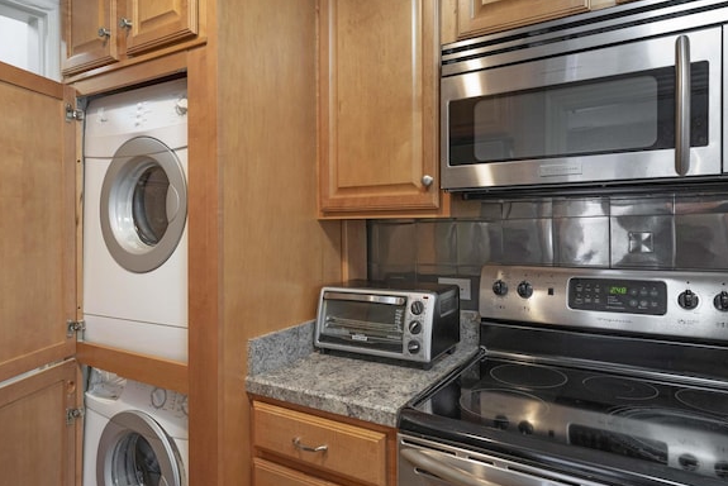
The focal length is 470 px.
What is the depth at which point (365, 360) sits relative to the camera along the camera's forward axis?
1.56 metres

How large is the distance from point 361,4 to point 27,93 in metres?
1.11

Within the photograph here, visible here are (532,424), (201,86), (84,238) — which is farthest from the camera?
(84,238)

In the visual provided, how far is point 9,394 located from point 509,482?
4.75 ft

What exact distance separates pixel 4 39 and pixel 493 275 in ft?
6.46

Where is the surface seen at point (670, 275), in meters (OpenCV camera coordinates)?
(0.89, 0.09, 1.36)

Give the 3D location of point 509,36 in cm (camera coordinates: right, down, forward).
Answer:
(42, -60, 133)

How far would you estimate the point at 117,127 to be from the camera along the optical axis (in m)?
1.60

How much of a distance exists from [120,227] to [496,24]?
1396 millimetres

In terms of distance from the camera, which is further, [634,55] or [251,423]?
[251,423]

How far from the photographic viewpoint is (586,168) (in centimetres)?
124

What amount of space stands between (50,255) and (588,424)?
168 cm

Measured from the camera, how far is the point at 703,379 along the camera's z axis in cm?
132

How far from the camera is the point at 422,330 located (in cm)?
143

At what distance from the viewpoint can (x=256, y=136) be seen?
1400mm

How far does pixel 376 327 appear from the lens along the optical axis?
152 cm

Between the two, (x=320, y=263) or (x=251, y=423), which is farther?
(x=320, y=263)

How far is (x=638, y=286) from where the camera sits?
54.7 inches

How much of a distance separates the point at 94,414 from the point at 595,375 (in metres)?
1.73

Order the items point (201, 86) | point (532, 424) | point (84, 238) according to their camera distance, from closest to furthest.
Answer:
point (532, 424) < point (201, 86) < point (84, 238)

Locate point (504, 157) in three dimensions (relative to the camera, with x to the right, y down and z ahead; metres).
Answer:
(0.41, -0.25, 1.36)

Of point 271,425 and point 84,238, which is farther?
point 84,238

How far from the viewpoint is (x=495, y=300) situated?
5.25 ft
